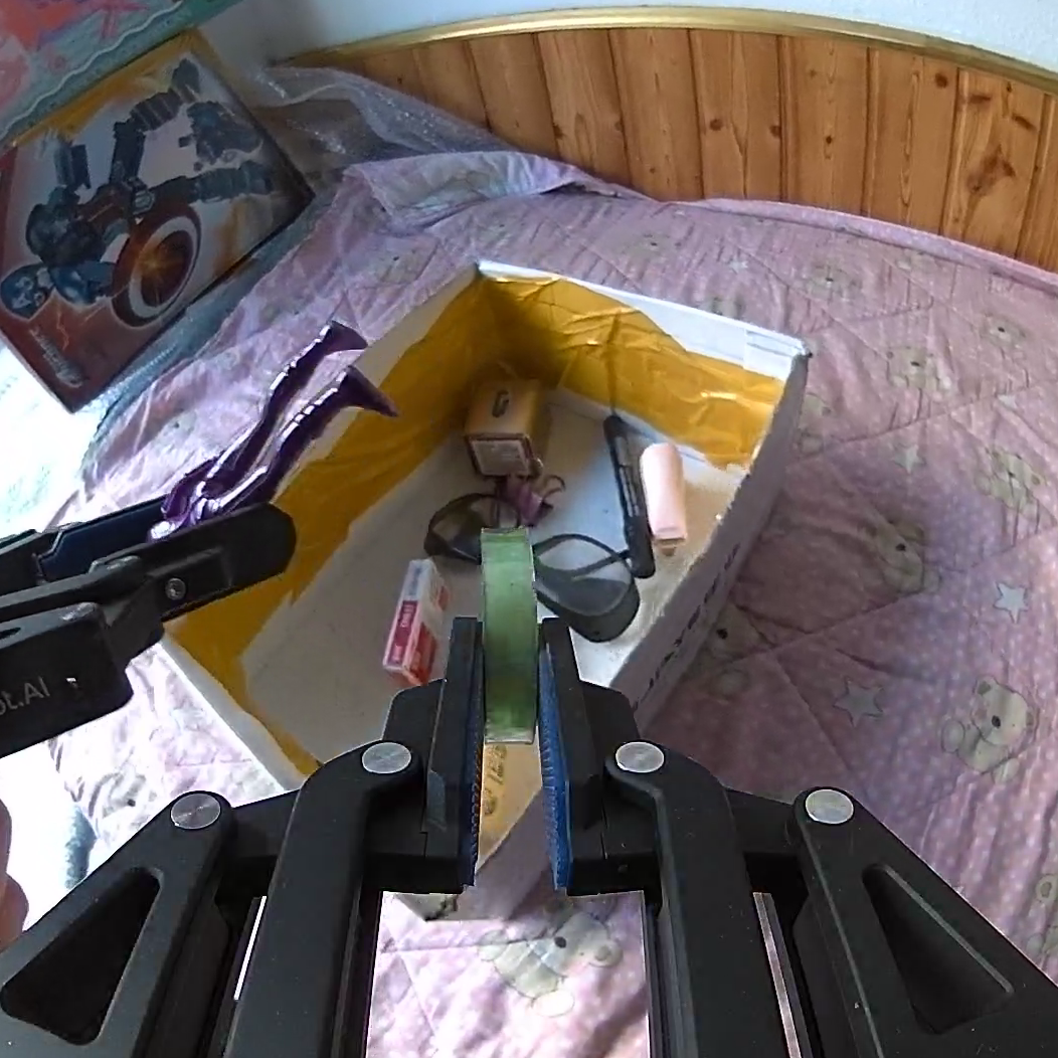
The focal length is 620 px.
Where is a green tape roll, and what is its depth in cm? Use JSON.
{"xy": [506, 551], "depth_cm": 12.4}
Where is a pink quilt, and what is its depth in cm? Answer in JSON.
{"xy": [1020, 614], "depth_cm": 26.9}
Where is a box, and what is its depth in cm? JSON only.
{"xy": [86, 237], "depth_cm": 59.1}
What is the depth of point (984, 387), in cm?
38.3
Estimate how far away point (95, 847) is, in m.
0.294
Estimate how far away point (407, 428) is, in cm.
40.9
